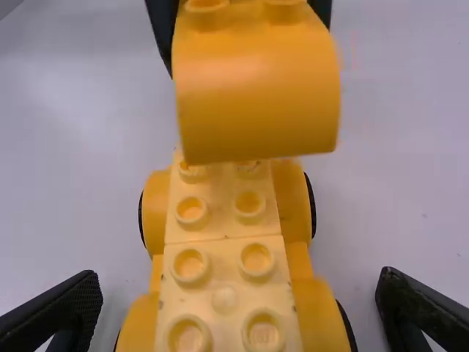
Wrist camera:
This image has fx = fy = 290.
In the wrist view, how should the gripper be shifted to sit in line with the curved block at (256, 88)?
right: 0.1 inches / up: 2.5 inches

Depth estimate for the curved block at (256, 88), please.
2.1 inches

